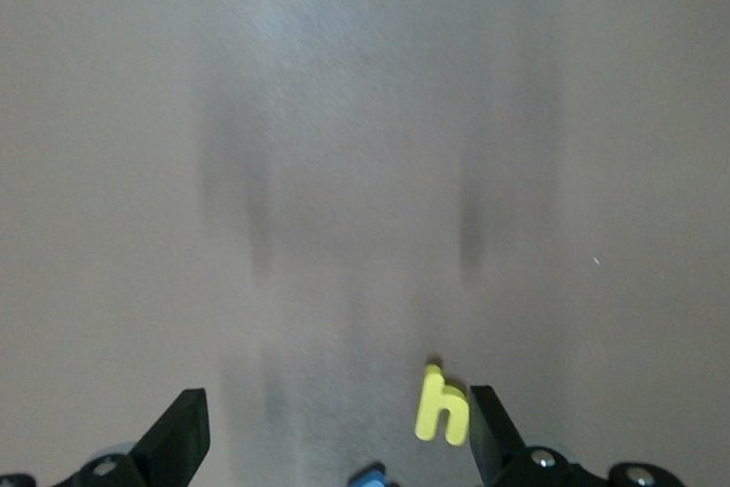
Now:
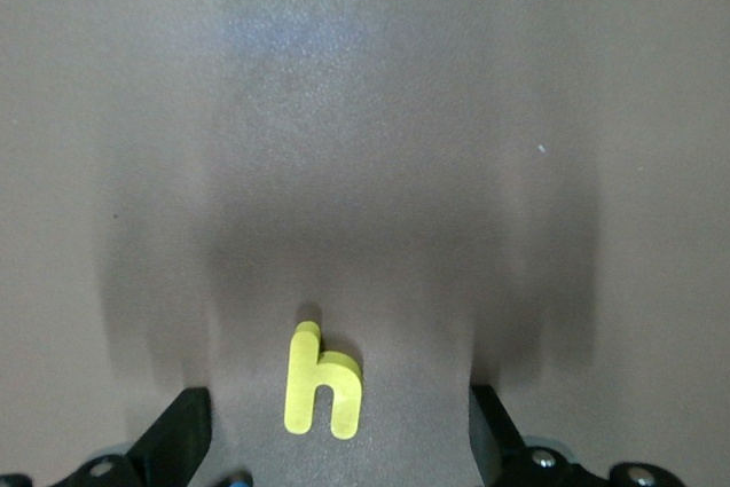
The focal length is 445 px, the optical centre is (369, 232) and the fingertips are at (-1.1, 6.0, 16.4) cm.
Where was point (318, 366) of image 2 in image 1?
[441, 395]
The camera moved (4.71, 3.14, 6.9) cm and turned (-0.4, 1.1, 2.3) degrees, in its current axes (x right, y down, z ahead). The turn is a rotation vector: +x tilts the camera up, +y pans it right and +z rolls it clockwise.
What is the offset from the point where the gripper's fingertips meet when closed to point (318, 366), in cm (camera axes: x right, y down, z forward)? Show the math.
Match in image 1: (441, 395)
Lens distortion: small
Without the rotation = (441, 395) rotated by (0.4, -1.1, -2.3) degrees = (438, 388)
Parallax in x = 438 − 318 = 120 px
Pixels from centre = 438 − 369 = 69 px
Depth = (focal length × move right − pixels from centre × move ahead) ÷ parallax = (445 × 4.71 − 69 × 6.9) ÷ 120 = (2095.95 − 476.1) ÷ 120 = 1619.85 ÷ 120 = 13.5 cm
Right of the camera = (x − centre x) × depth ÷ focal length = (318 − 369) × 13.5 ÷ 445 = -1.5 cm
Down from the camera = (y − centre y) × depth ÷ focal length = (366 − 232) × 13.5 ÷ 445 = 4.1 cm
From the fingertips = (right, down, depth) − fingertips = (-1.5, 4.1, 13.5) − (-1.1, 6.0, 16.4) = (-0.4, -1.9, -2.9) cm
If I closed now, would that point be between the fingertips? no
